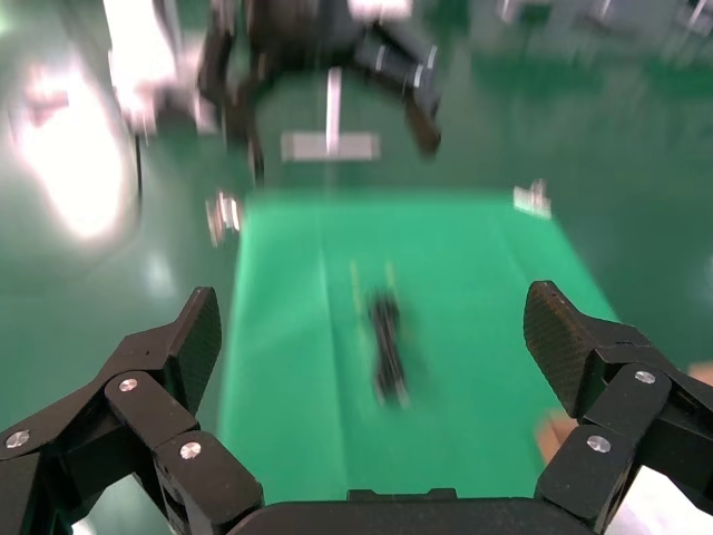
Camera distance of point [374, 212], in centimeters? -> approx. 100.8 cm
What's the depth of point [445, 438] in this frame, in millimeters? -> approx. 638 mm
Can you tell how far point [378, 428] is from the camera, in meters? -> approx. 0.644 m
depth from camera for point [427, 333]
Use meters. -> approx. 0.779 m
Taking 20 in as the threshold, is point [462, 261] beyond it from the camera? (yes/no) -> yes
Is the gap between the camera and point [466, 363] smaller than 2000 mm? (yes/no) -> yes
